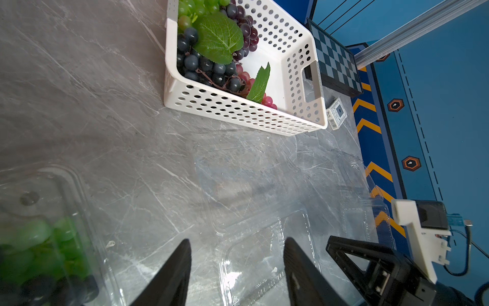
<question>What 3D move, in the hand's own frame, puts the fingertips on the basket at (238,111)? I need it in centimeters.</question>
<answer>0.1 centimeters to the left, 2.3 centimeters up, 18.7 centimeters forward</answer>
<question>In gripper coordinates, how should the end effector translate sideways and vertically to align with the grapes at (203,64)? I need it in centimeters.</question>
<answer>4.6 centimeters to the left, 8.1 centimeters up</answer>
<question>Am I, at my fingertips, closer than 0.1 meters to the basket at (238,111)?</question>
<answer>No</answer>
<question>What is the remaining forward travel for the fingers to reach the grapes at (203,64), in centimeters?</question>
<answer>About 18.6 centimeters</answer>
